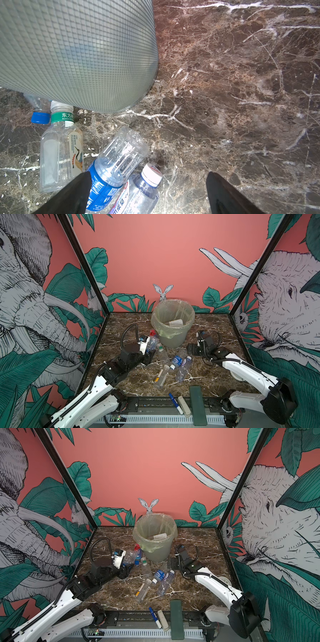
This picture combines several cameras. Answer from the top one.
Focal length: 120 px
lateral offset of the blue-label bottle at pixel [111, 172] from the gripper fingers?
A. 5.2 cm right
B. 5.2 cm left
B. 5.2 cm left
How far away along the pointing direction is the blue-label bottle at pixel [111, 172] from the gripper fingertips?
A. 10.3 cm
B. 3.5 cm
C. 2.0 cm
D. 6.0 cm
D. 6.0 cm
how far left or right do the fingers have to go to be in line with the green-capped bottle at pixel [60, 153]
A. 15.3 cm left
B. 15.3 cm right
A. 15.3 cm left
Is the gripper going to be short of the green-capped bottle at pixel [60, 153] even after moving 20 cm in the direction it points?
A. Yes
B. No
B. No
